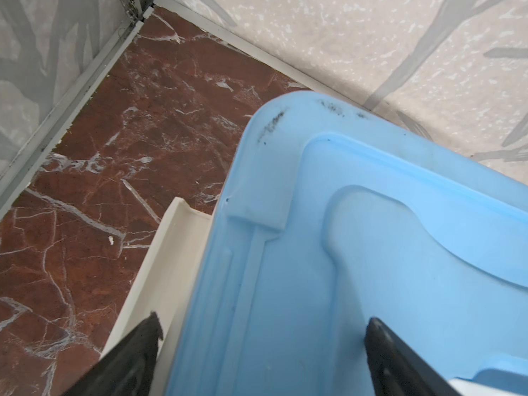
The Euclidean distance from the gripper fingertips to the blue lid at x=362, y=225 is 6.6 centimetres.
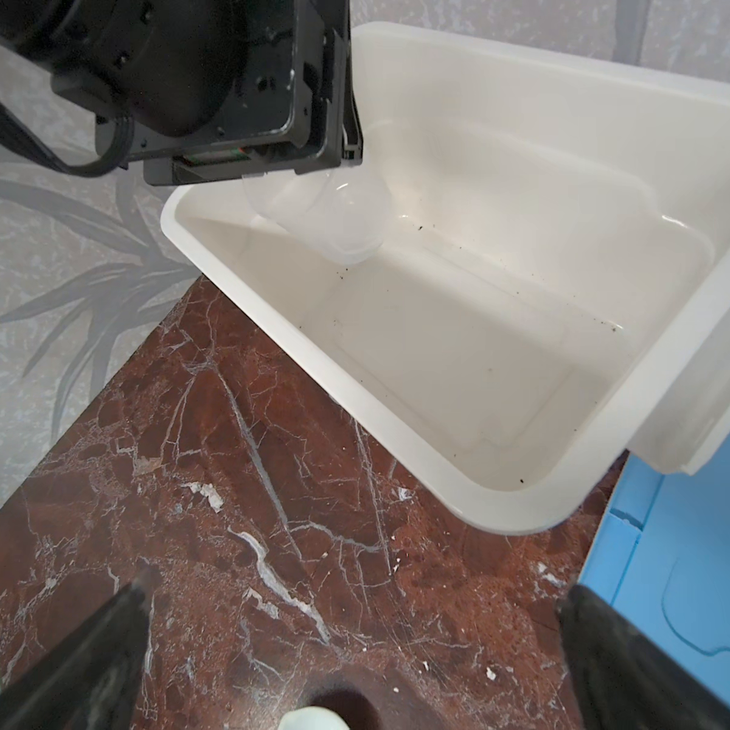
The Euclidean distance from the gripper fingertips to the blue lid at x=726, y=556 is 29.1 centimetres.
